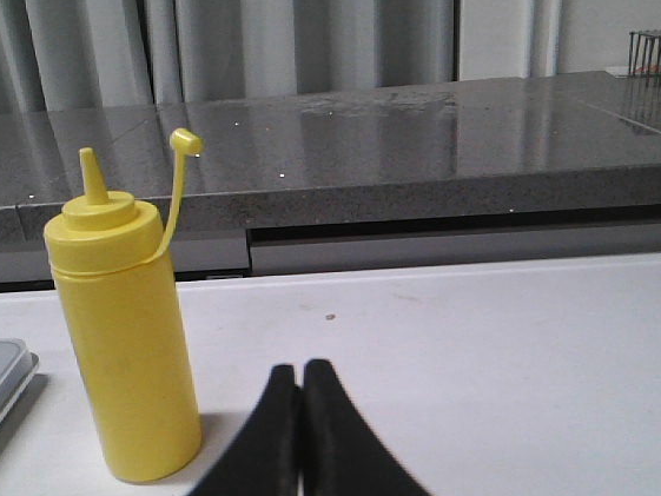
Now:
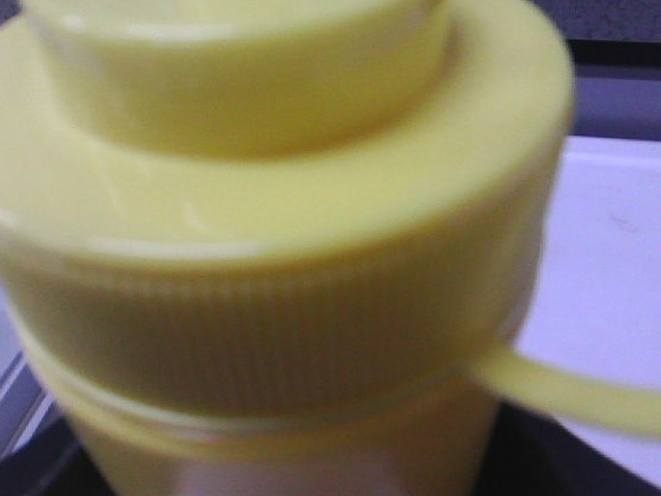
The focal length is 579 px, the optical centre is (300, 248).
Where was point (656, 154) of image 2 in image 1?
[328, 278]
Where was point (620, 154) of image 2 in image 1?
[311, 280]
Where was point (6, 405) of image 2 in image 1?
out of view
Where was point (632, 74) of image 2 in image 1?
[309, 241]
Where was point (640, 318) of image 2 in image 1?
[303, 342]
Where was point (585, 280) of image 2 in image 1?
[282, 332]
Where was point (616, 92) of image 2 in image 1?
[306, 250]
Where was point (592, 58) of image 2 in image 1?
[288, 235]
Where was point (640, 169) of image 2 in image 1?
[319, 285]
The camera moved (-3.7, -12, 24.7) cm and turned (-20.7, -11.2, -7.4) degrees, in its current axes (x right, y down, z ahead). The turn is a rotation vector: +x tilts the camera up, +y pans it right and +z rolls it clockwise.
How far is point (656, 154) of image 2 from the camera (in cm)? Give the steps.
Match in image 1: (328, 278)
Lens distortion: small
Without the rotation = (328, 278) rotated by (20.7, 11.2, 7.4) degrees = (459, 72)
Parallax in x = 459 − 656 = -197 px
Pixels from centre = 459 − 300 = 159 px
Depth = (focal length × move right − pixels from centre × move ahead) ÷ parallax = (579 × (-3.7) − 159 × 24.7) ÷ (-197) = (-2142.3 − 3927.3) ÷ (-197) = -6069.6 ÷ (-197) = 30.8 cm
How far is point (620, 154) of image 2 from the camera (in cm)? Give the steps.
Match in image 1: (311, 280)
Lens distortion: small
Without the rotation = (311, 280) rotated by (20.7, 11.2, 7.4) degrees = (440, 72)
Parallax in x = 440 − 620 = -180 px
Pixels from centre = 440 − 300 = 140 px
Depth = (focal length × move right − pixels from centre × move ahead) ÷ parallax = (579 × (-3.7) − 140 × 24.7) ÷ (-180) = (-2142.3 − 3458) ÷ (-180) = -5600.3 ÷ (-180) = 31.1 cm
